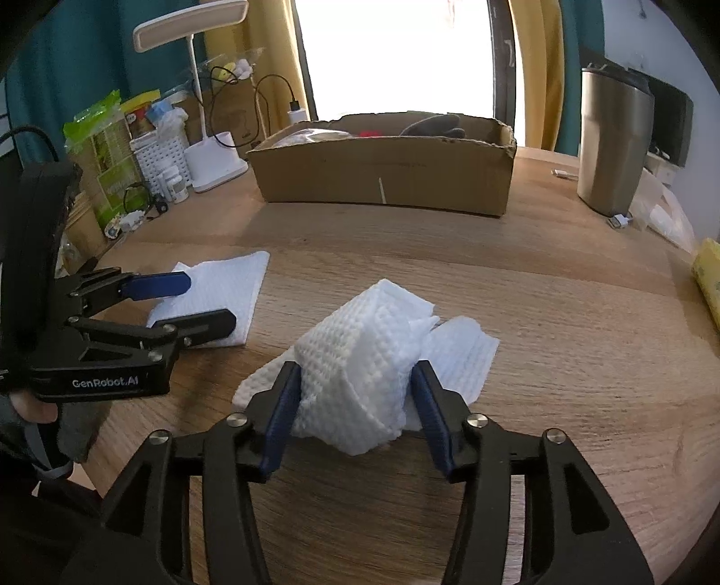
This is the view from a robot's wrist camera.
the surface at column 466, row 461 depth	61 mm
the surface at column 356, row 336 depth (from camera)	108 mm
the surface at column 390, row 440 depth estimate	99 mm
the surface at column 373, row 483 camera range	97 mm
